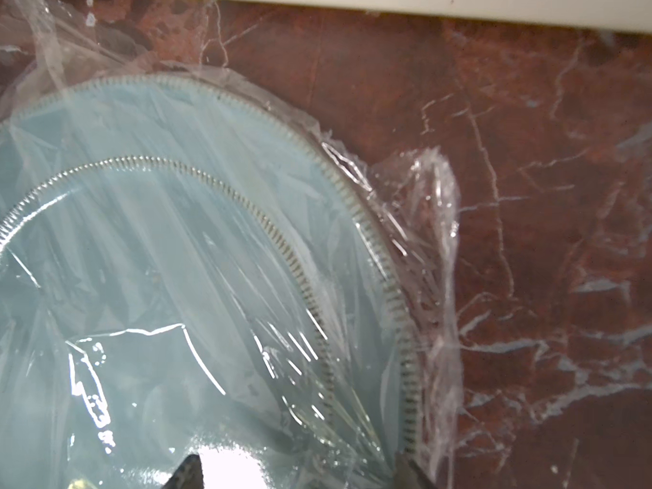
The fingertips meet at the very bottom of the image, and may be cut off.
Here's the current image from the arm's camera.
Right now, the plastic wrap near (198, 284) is 7.0 cm from the gripper tips.
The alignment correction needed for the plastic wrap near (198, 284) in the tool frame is 3.8 cm to the left and 3.2 cm up.
